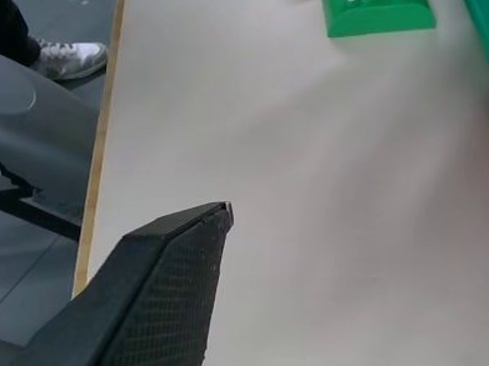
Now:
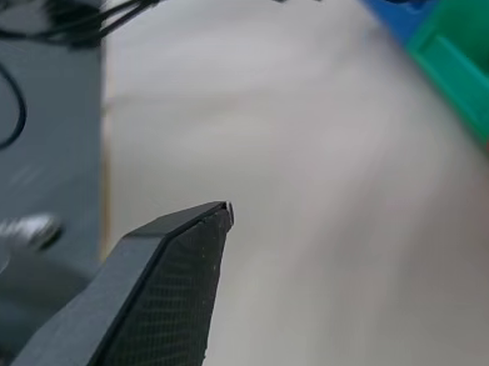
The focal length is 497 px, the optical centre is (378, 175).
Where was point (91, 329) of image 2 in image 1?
on the gripper
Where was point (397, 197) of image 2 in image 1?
[377, 122]
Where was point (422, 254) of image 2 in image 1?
[385, 198]
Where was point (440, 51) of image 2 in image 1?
out of view
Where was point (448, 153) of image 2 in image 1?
[455, 75]
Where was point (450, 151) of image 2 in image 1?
[458, 74]
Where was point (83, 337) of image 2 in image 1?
on the gripper
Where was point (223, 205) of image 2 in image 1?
on the gripper
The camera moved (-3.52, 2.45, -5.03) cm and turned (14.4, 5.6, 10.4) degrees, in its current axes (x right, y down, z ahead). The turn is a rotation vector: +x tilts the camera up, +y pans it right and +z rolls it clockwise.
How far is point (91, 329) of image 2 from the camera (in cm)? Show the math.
Match in image 1: it moves with the camera, so can't triangulate
Depth by eye ~ 5.8 cm
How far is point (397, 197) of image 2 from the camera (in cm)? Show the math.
Match in image 1: (377, 122)
Lens distortion: small
With the camera's turn undone = (377, 122) rotated by (-14.4, -5.6, -10.4) degrees = (330, 253)
Disparity in x = 330 - 397 = -67 px
Pixels from centre = 330 - 378 = -48 px
Depth = (focal length * move right - pixels from centre * move ahead) / disparity = (497 * (-3.52) - (-48) * (-5.03)) / (-67) = (-1749.44 - 241.44) / (-67) = -1990.88 / (-67) = 29.7 cm
